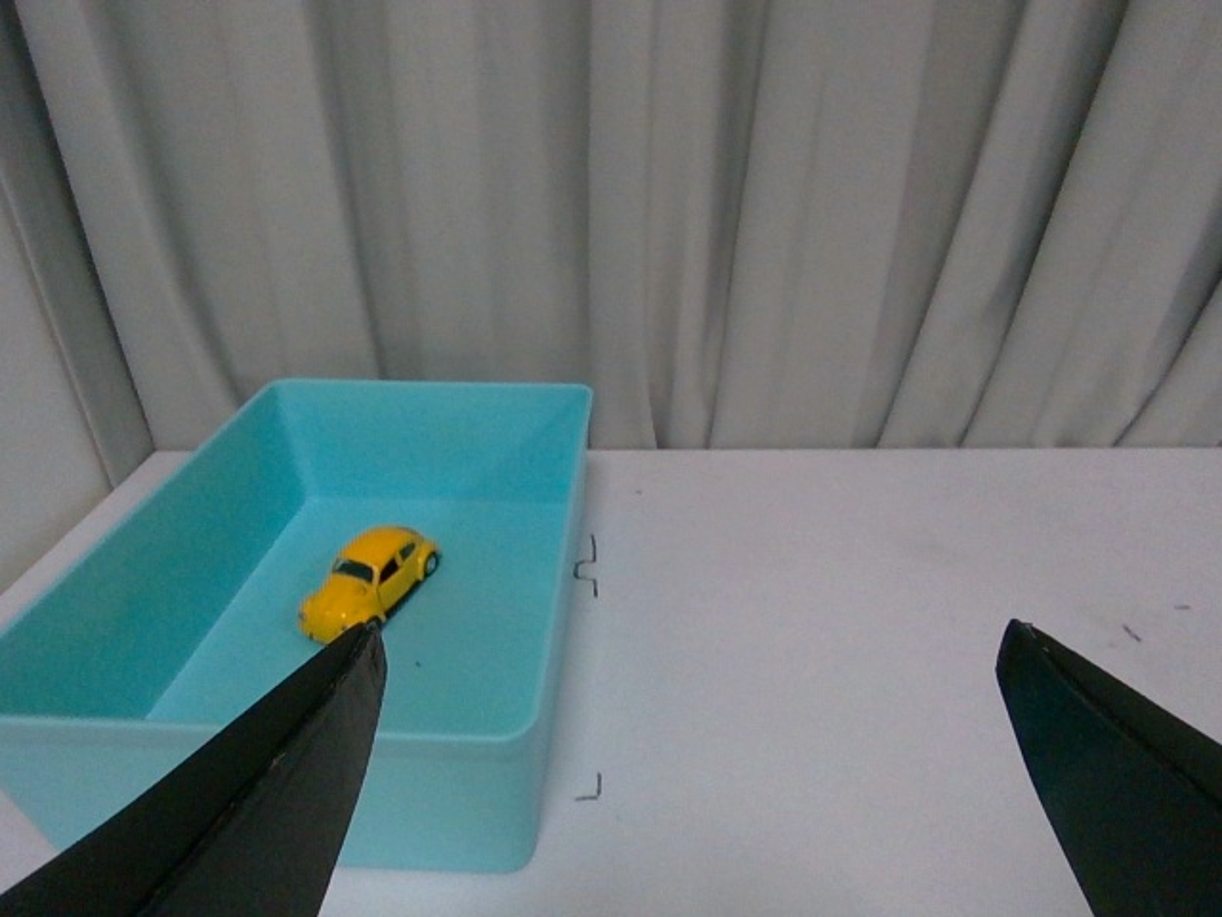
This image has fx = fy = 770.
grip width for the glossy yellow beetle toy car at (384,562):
4.6 cm
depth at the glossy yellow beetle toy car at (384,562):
45.7 cm
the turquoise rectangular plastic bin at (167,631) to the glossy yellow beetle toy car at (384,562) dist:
12.3 cm
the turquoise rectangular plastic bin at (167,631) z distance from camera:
42.4 cm
